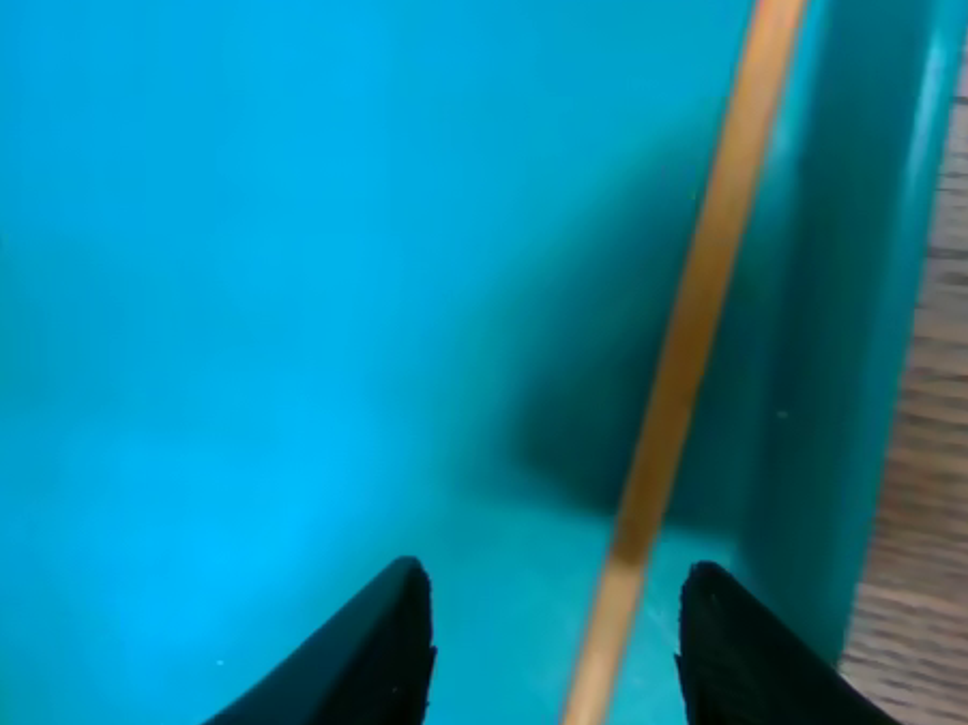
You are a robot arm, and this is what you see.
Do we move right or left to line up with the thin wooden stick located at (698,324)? right
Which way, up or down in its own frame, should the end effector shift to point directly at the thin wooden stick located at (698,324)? up
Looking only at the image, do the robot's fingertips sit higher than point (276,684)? yes
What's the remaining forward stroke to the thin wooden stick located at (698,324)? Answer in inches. about 1.2 inches
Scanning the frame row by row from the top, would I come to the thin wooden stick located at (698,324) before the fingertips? yes
